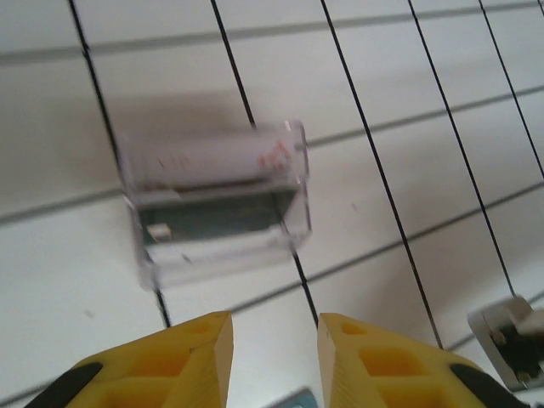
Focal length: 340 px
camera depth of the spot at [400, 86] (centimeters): 31.1
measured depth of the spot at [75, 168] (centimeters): 21.4
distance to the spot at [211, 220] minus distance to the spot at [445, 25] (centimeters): -14.3
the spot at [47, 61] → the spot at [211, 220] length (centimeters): 15.3
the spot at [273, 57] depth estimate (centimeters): 27.2
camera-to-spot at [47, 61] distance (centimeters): 21.8
